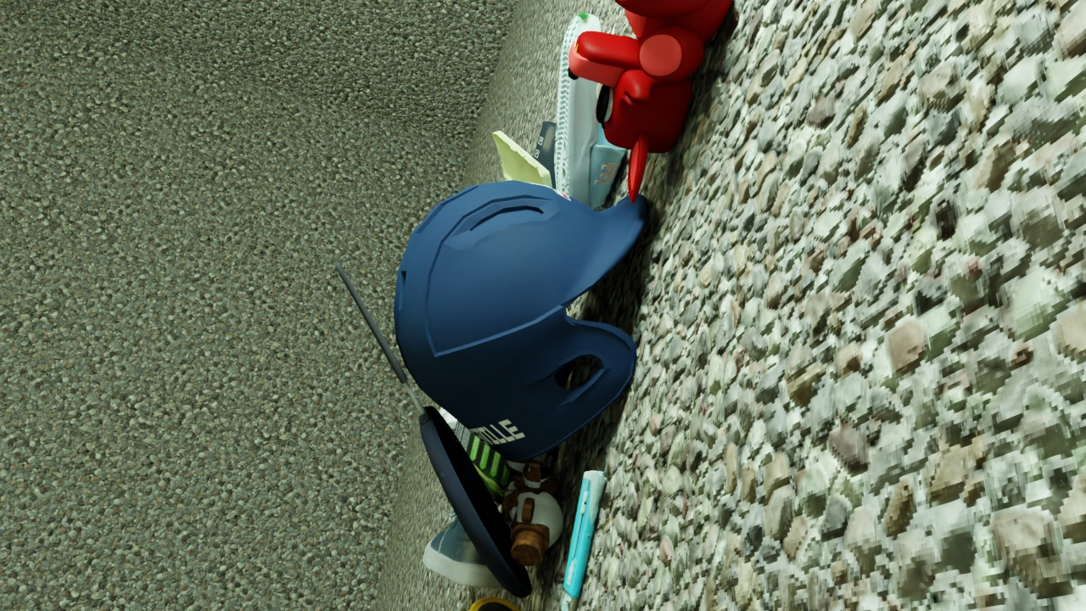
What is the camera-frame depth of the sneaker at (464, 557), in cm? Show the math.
Opposite edges: (454, 517), (500, 588)
Real size across the view ~ 10.1 cm
Size in the image = sqrt((500 - 454)**2 + (588 - 517)**2) = 85 px
Focal length ~ 780 px
Distance = focal length * real size / size in the image = 780 * 10.1 / 85 = 92.7 cm
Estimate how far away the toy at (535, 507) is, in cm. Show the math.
Opposite edges: (524, 463), (542, 558)
Real size across the view ~ 9.2 cm
Size in the image = sqrt((542 - 524)**2 + (558 - 463)**2) = 97 px
Distance = focal length * real size / size in the image = 780 * 9.2 / 97 = 74.0 cm
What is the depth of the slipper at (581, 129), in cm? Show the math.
Opposite edges: (597, 17), (587, 205)
Real size across the view ~ 20.3 cm
Size in the image = sqrt((597 - 587)**2 + (205 - 17)**2) = 188 px
Distance = focal length * real size / size in the image = 780 * 20.3 / 188 = 84.2 cm
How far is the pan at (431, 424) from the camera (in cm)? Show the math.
Opposite edges: (342, 268), (516, 595)
Real size across the view ~ 34.2 cm
Size in the image = sqrt((516 - 342)**2 + (595 - 268)**2) = 370 px
Distance = focal length * real size / size in the image = 780 * 34.2 / 370 = 72.1 cm
